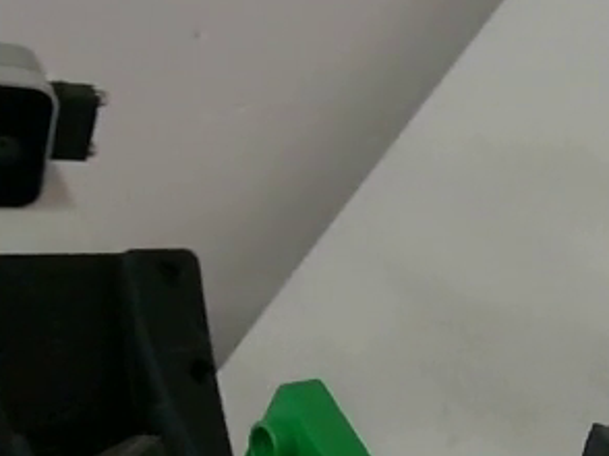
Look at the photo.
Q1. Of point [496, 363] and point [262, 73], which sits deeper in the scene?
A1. It would be point [262, 73].

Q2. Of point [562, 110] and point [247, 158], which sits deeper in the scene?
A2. It would be point [247, 158].

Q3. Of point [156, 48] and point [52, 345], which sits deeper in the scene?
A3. It would be point [156, 48].

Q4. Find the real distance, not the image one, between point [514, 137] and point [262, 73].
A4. Estimated: 245 mm.

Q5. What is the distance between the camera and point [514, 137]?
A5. Somewhere near 597 mm.

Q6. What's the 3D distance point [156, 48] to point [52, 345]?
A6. Best guess: 499 mm.

